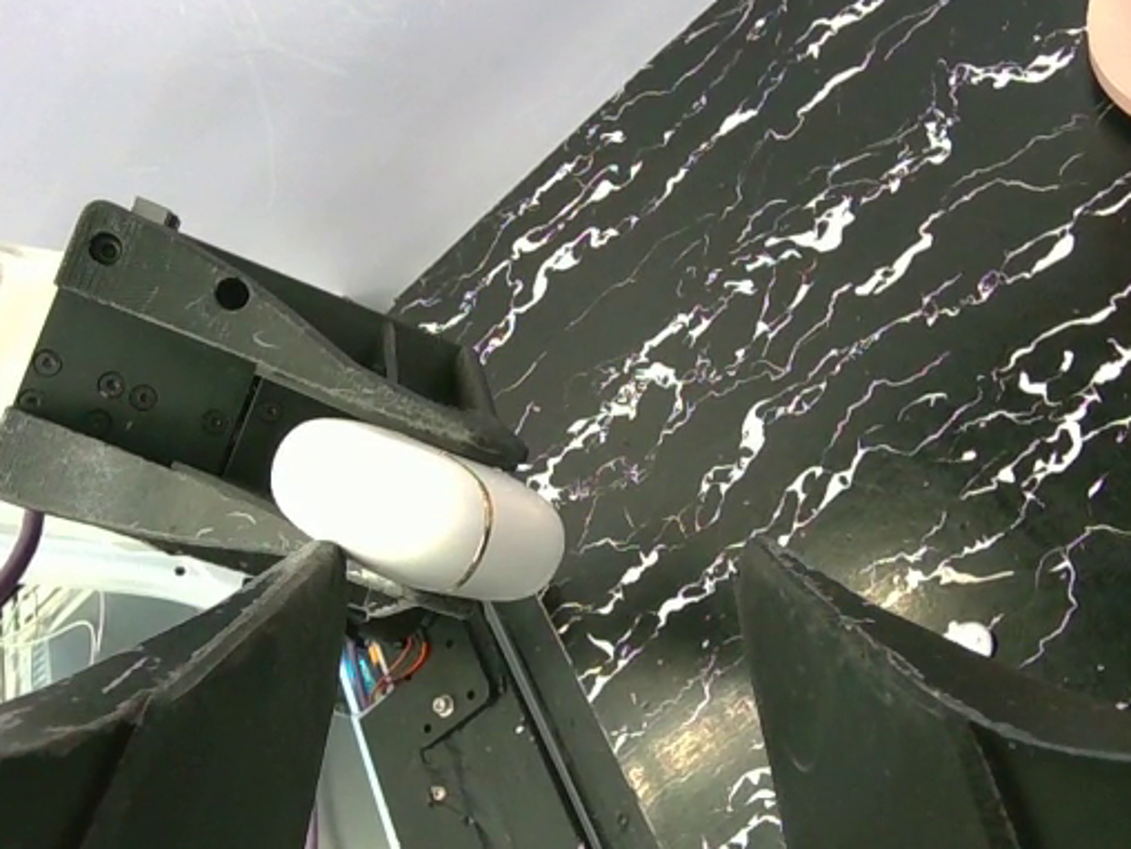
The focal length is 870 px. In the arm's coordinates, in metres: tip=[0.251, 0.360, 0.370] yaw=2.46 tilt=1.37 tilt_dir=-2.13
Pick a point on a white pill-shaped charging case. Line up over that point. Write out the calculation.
White pill-shaped charging case: pixel (441, 523)
Going straight down, the gripper lands at: (536, 551)
Error right in the picture ≈ -0.009 m
Error up in the picture ≈ 0.002 m
Picture right, in the arm's axes = (cos(yaw), sin(yaw)) = (cos(2.46), sin(2.46)) = (-0.777, 0.630)
Picture up, in the arm's axes = (-sin(yaw), cos(yaw)) = (-0.630, -0.777)
Move = error right × picture right + error up × picture up = -0.009 × (-0.777, 0.630) + 0.002 × (-0.630, -0.777) = (0.006, -0.007) m
New position = tip + move = (0.251, 0.360) + (0.006, -0.007) = (0.257, 0.353) m
Length of the move = √(0.006² + (-0.007)²) = 0.009 m
Lined up already (within 0.02 m)? 0.009 < 0.02, so yes
